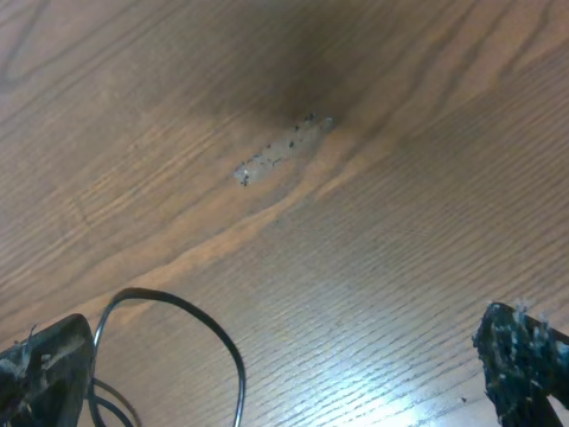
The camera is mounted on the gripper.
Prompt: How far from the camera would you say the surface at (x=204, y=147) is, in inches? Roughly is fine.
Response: 12

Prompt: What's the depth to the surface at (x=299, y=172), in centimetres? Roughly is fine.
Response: 28

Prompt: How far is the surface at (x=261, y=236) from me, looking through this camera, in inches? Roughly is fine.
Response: 11

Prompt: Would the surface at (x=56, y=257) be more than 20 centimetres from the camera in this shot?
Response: Yep.

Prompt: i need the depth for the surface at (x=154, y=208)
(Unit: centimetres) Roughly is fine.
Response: 30

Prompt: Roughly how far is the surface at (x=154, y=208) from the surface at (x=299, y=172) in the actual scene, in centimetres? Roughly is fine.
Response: 12

